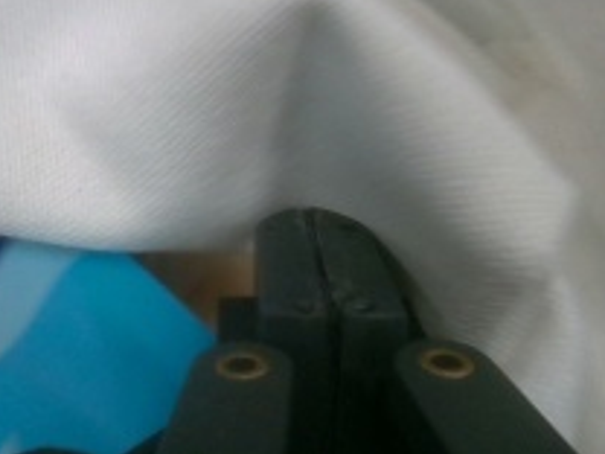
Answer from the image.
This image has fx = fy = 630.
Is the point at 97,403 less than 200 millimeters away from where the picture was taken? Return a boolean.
True
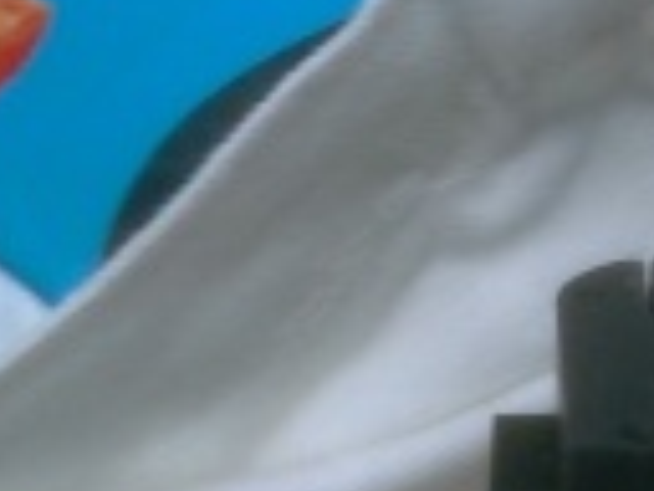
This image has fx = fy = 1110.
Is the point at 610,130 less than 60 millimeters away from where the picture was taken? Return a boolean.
False
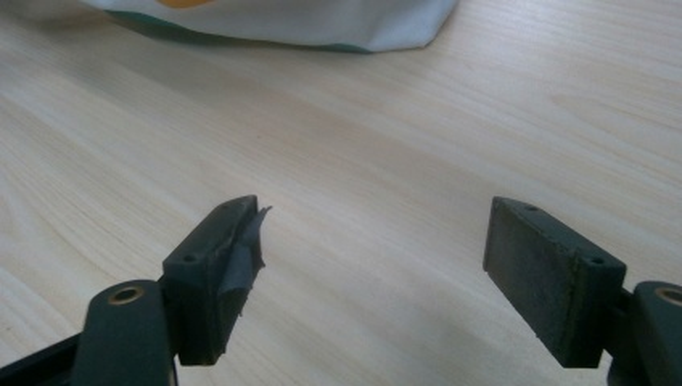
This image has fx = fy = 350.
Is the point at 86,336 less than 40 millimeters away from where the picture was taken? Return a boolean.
False
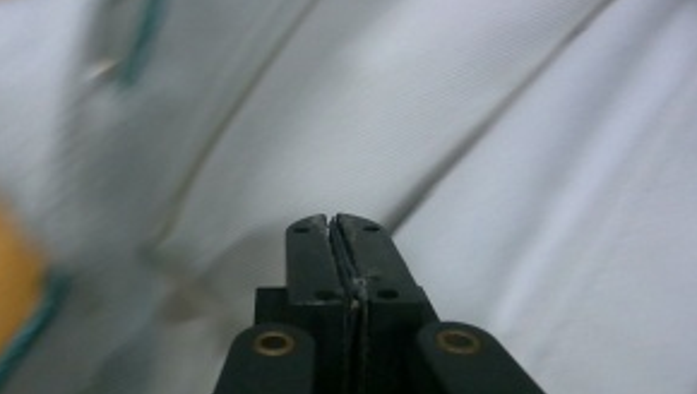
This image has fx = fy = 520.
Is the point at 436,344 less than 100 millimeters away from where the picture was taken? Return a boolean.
True
